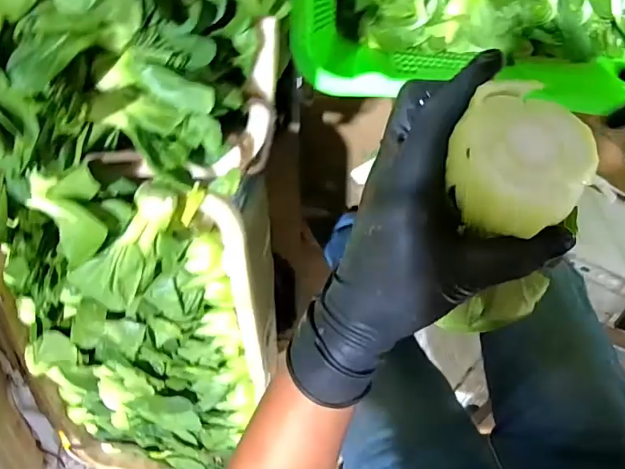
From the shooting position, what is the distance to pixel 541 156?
0.168 meters

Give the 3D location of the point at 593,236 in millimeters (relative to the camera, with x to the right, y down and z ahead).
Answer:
(492, -5, 769)

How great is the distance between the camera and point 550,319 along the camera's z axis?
491 mm

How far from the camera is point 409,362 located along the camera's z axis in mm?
631

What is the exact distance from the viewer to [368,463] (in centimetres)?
50.0

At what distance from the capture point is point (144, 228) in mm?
539

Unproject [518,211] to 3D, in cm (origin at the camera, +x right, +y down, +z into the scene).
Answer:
(7.4, -0.9, 16.9)

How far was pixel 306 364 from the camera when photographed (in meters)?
0.244

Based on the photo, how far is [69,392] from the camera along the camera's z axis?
842mm

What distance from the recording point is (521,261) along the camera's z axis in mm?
189

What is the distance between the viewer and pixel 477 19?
710 mm
